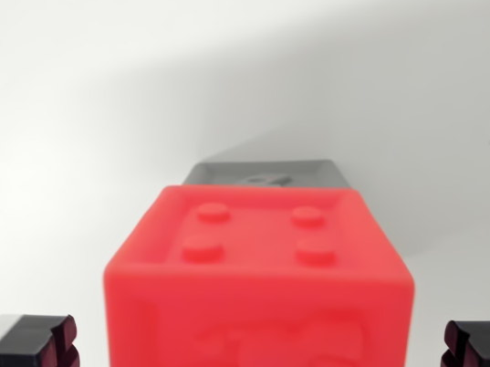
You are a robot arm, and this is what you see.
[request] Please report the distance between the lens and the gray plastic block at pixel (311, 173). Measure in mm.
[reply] 174 millimetres
